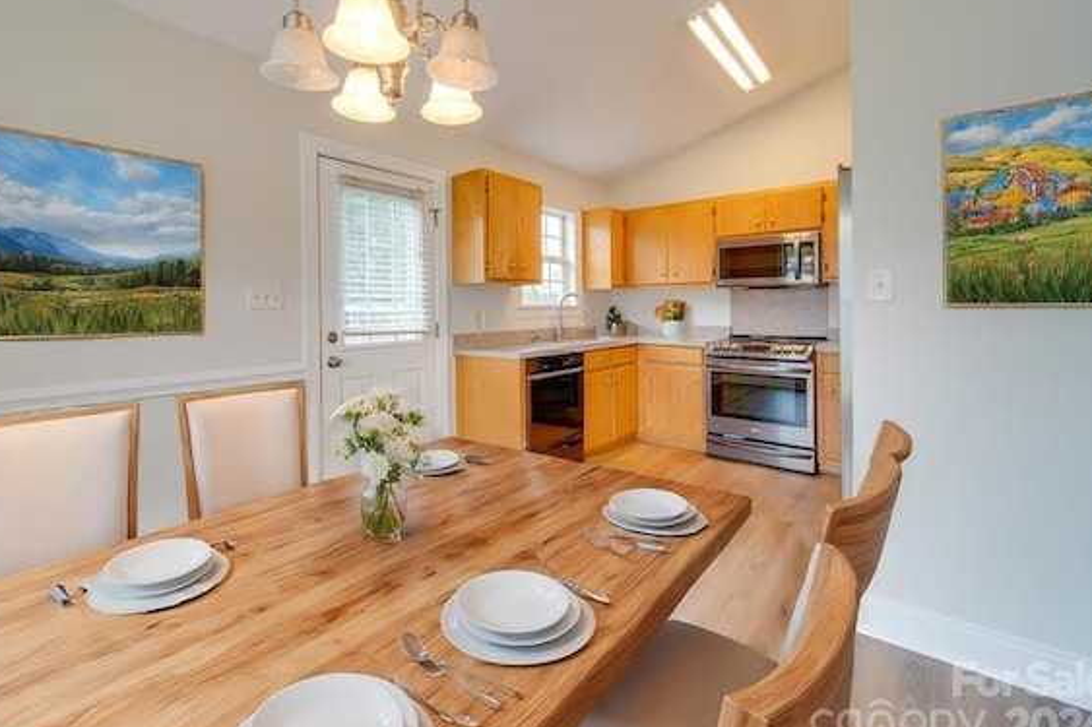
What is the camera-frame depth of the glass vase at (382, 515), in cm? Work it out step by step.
Edge pixels: (383, 482), (382, 541)
Actual size across the line of sight ≈ 13.5 cm
Size in pixels = √((383 − 382)² + (541 − 482)²) = 59 px
Focal length ≈ 510 px
Depth = focal length × actual size ÷ size in pixels = 510 × 13.5 ÷ 59 = 116.7 cm
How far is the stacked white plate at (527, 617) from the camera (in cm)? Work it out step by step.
Edge pixels: (440, 617), (595, 617)
Actual size across the line of sight ≈ 25.6 cm
Size in pixels = 595 − 440 = 155 px
Depth = focal length × actual size ÷ size in pixels = 510 × 25.6 ÷ 155 = 84.2 cm
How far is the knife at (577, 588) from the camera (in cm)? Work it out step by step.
Edge pixels: (551, 577), (611, 602)
Actual size across the line of sight ≈ 12.1 cm
Size in pixels = √((611 − 551)² + (602 − 577)²) = 65 px
Depth = focal length × actual size ÷ size in pixels = 510 × 12.1 ÷ 65 = 94.9 cm
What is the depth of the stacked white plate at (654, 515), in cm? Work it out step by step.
Edge pixels: (603, 507), (708, 521)
Actual size across the line of sight ≈ 26.1 cm
Size in pixels = √((708 − 603)² + (521 − 507)²) = 106 px
Depth = focal length × actual size ÷ size in pixels = 510 × 26.1 ÷ 106 = 125.6 cm
